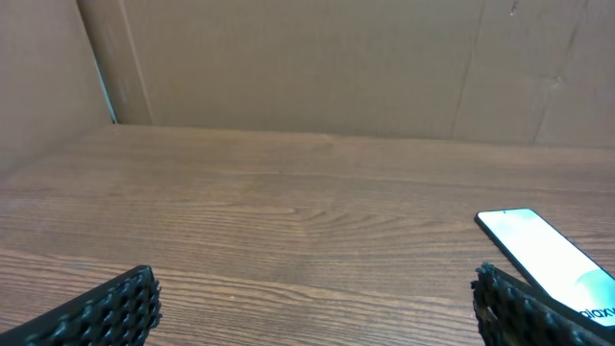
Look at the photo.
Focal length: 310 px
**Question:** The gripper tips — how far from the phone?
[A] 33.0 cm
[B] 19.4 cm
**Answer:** [A]

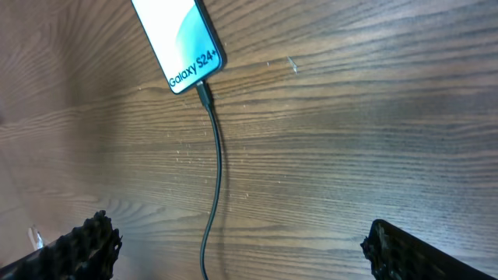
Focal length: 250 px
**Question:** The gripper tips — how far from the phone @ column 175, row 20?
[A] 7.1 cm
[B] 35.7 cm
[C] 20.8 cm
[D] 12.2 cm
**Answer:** [C]

